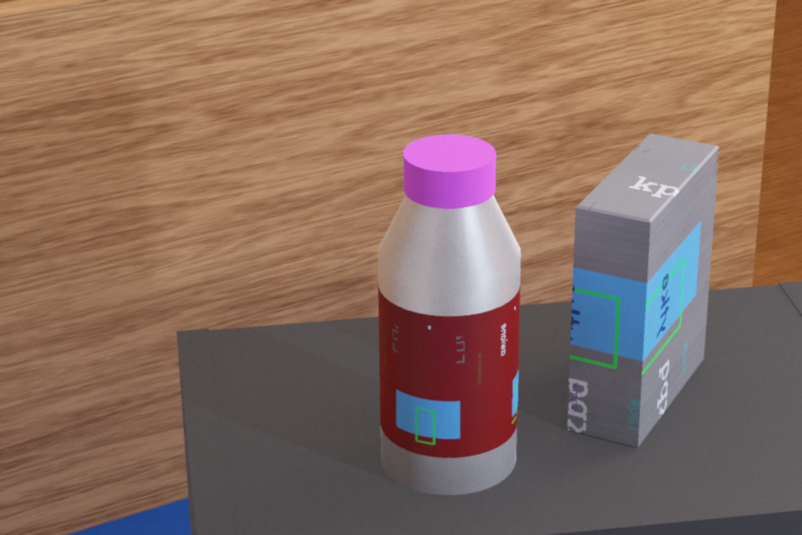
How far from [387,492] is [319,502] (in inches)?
0.93

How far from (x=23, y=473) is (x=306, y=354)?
402mm

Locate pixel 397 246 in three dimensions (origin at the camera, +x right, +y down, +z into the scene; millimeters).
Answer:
(-1, -7, 622)

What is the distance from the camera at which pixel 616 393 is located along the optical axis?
2.198ft

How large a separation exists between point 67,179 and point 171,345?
0.423ft

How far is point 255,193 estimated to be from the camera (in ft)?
3.58

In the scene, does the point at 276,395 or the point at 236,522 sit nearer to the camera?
the point at 236,522

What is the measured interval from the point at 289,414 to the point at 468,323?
10.6cm

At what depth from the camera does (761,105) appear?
1259 mm

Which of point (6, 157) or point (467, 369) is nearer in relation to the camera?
point (467, 369)

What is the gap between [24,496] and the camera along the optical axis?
109.5cm

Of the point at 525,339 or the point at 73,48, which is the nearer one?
the point at 525,339

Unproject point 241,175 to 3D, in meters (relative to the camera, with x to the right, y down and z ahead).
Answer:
(-0.090, -0.052, 1.081)

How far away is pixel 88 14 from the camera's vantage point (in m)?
0.99

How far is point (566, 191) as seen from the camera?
1.21 metres

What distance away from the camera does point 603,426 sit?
2.225 feet

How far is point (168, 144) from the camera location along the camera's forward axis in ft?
3.44
